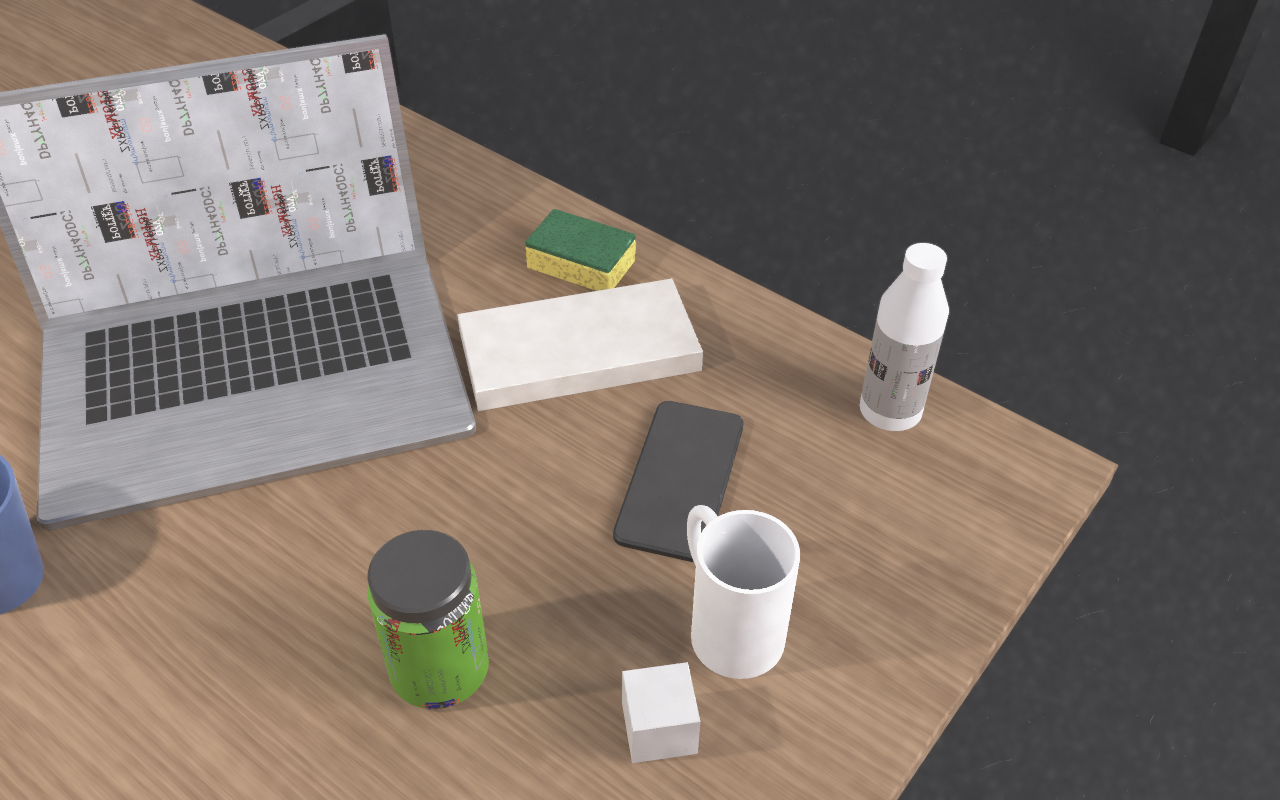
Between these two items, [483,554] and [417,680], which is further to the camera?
[483,554]

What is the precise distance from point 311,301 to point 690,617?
1.502 feet

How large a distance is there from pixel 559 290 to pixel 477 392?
0.537 feet

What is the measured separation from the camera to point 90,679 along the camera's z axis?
83.8 centimetres

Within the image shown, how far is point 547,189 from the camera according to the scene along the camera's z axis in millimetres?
1219

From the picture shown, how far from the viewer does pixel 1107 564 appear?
80.83 inches

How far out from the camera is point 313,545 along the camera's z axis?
91.7 centimetres

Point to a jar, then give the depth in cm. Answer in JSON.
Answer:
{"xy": [428, 618], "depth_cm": 74.5}

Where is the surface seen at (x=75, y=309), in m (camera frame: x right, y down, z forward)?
(-0.489, -0.078, 1.057)

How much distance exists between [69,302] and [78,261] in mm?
41

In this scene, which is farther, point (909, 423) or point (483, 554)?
point (909, 423)

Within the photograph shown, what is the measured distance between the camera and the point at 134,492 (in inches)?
36.80

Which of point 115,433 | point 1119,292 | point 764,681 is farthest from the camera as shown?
point 1119,292

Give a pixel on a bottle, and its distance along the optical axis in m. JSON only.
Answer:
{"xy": [906, 341], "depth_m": 0.928}

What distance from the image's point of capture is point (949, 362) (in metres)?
2.38

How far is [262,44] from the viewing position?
140.1cm

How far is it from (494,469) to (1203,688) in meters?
1.41

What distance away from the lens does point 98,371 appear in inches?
40.22

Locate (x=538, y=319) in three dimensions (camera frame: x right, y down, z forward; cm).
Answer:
(-8.8, -6.9, 105.3)
